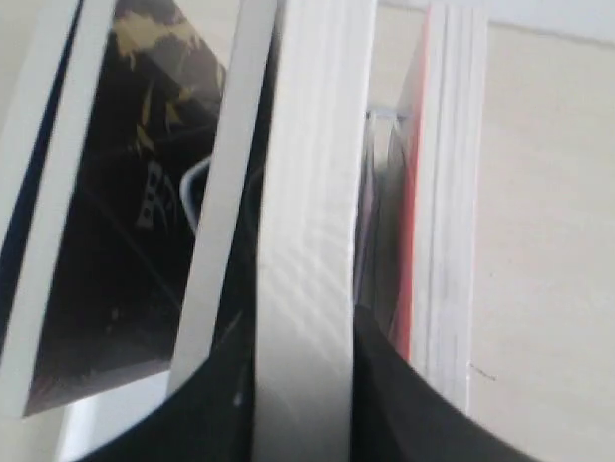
- Is the spot at pixel <189, 154> located more distant from the camera compared to the black-covered book at pixel <129, 192>? (Y/N)
- Y.
- What's the distance from my viewpoint to the spot at pixel <333, 416> (cm)?
- The camera is 7.4 cm from the spot at pixel <333, 416>.
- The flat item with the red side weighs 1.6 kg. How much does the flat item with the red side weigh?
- 1.6 kg
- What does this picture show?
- It shows a blurry close-up of several slim, flat items with white edges, like books or thin cases, standing side by side on a pale surface.
- What depth does the camera see the spot at pixel <547, 62> at (cm)?
- Roughly 33.8 cm from the viewpoint.
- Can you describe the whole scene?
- Several flat, book-like items stand close together on a pale surface, with their white edges facing the camera. Some on the left have dark sides, and one on the right has a red side. Blurry dark shapes at the bottom, on either side of the middle item, look like the gripper's fingers.
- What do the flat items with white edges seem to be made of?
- Paper or card, by the look of it
